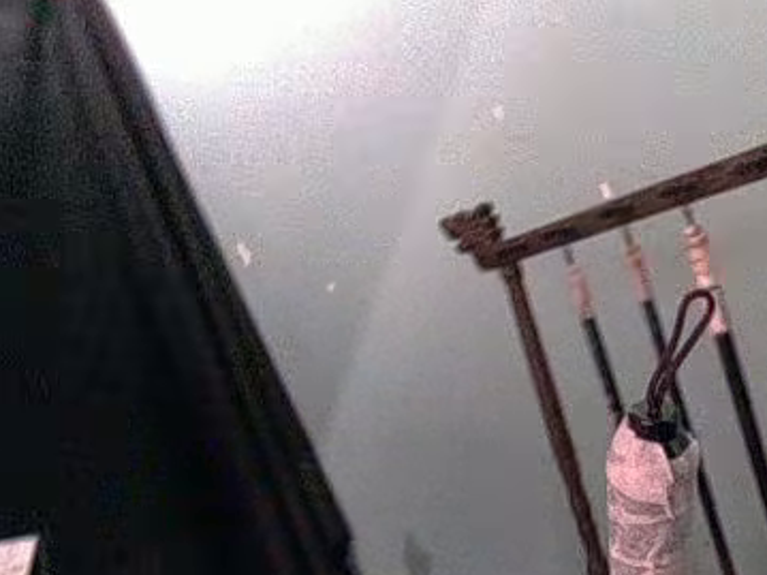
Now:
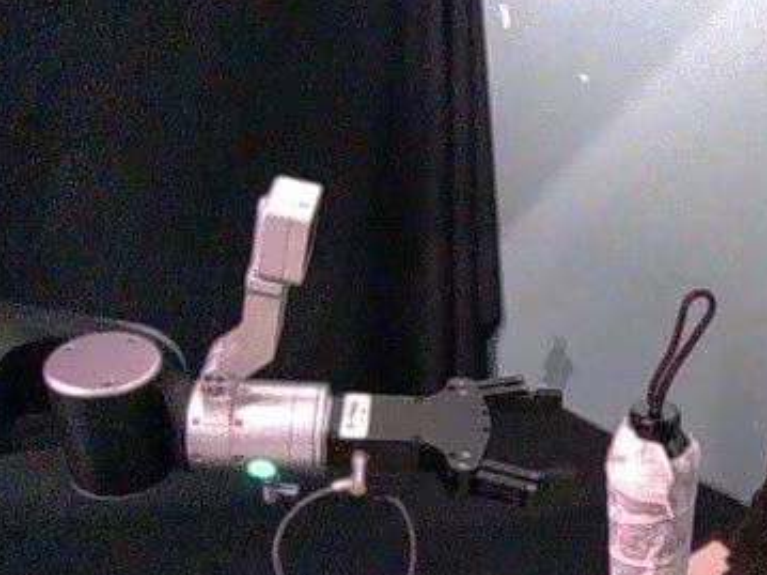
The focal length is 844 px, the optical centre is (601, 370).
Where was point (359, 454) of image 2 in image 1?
out of view
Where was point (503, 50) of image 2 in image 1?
[254, 283]
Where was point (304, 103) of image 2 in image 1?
[70, 409]
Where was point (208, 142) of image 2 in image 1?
out of view
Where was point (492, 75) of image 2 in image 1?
[253, 311]
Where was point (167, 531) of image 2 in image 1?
out of view
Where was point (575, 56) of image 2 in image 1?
[316, 273]
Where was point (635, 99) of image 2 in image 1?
[381, 295]
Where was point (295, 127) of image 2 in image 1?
[69, 434]
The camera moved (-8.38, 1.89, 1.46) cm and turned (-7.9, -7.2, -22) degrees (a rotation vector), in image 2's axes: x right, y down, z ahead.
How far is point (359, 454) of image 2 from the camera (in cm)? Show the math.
Same point in image 1: out of view, so can't triangulate
Depth ≈ 49.9 cm
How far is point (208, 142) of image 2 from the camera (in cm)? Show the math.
Same point in image 1: out of view, so can't triangulate
Depth ≈ 96.6 cm
